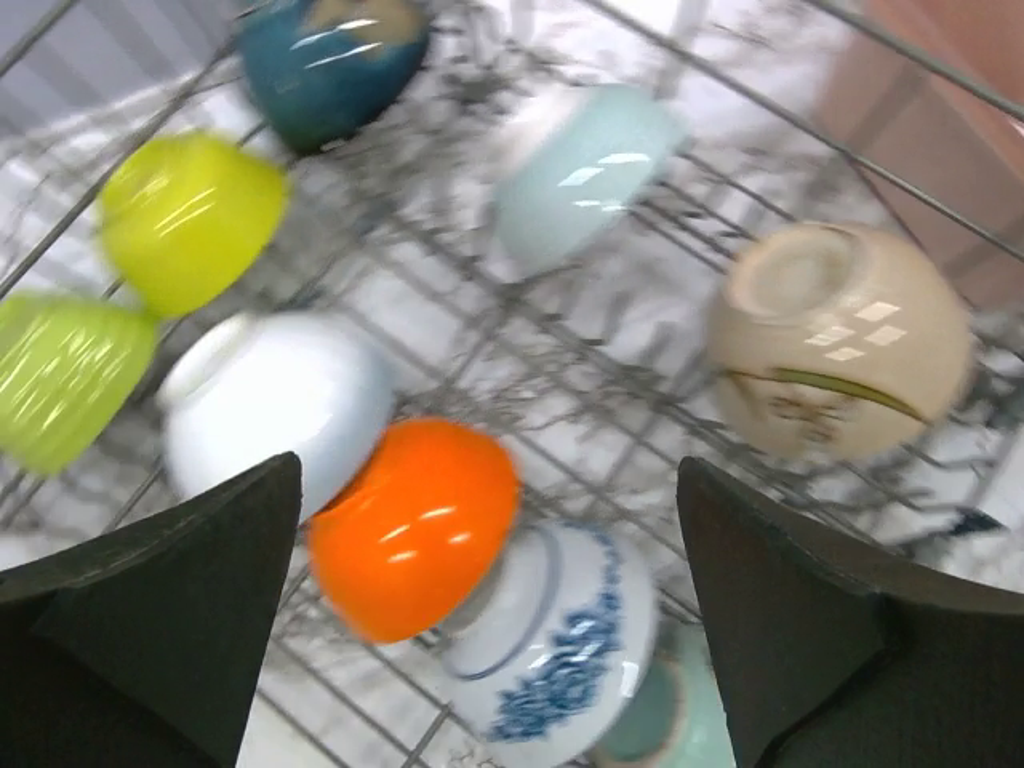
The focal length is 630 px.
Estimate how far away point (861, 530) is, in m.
0.39
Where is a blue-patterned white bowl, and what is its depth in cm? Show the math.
Location: (546, 668)
Edge pixels: (484, 605), (634, 693)
Apparent span = sqrt((634 - 484)^2 + (693 - 605)^2) = 174 px
Real span ≈ 7.0 cm
Depth = focal length * real span / apparent span = 630 * 7.0 / 174 = 25.3 cm
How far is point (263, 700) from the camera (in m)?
0.37
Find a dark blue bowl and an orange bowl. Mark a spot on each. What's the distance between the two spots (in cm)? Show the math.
Dark blue bowl: at (328, 63), depth ≈ 32.0 cm
Orange bowl: at (410, 536), depth ≈ 26.8 cm
Gap across the image ≈ 23.7 cm
Depth gap = 32.0 - 26.8 = 5.2 cm
Distance = sqrt(gap across the image^2 + depth gap^2) = sqrt(23.7^2 + 5.2^2) = 24.3 cm
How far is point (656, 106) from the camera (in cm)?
29.1
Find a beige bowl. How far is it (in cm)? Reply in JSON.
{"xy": [840, 335], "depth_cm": 24.8}
